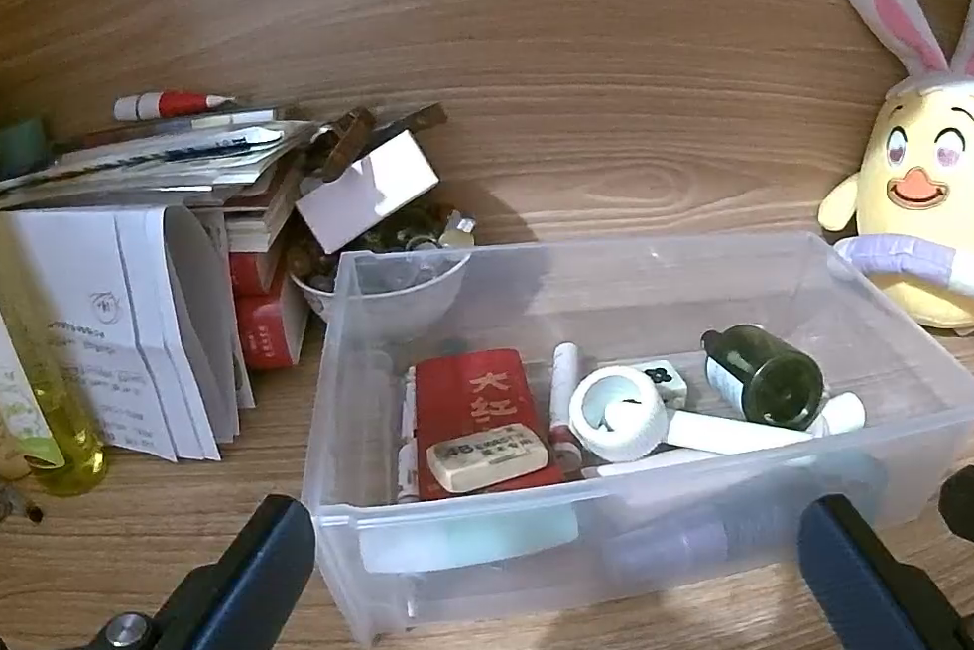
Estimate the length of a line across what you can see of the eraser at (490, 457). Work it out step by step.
True size ≈ 4.2 cm
Edges: (431, 473), (544, 443)
Size in pixels = √((544 − 431)² + (473 − 443)²) = 117 px
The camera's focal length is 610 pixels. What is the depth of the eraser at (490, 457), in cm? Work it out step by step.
Depth = focal length × true size / size in pixels = 610 × 4.2 / 117 = 21.9 cm
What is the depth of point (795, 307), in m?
0.344
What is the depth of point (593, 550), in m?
0.186
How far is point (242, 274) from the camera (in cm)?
27.2
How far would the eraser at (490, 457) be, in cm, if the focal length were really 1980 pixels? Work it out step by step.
Depth = focal length × true size / size in pixels = 1980 × 4.2 / 117 = 71.1 cm
